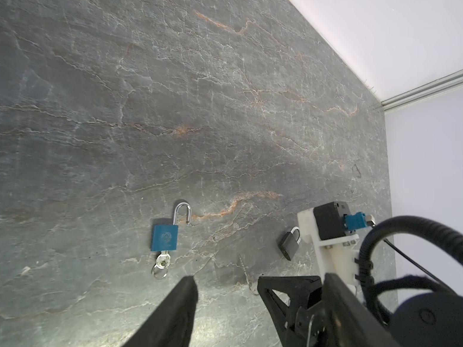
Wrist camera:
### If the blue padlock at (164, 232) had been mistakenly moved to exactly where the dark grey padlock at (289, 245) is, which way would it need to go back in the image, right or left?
Left.

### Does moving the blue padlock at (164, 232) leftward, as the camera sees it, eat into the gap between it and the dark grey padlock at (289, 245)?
No.

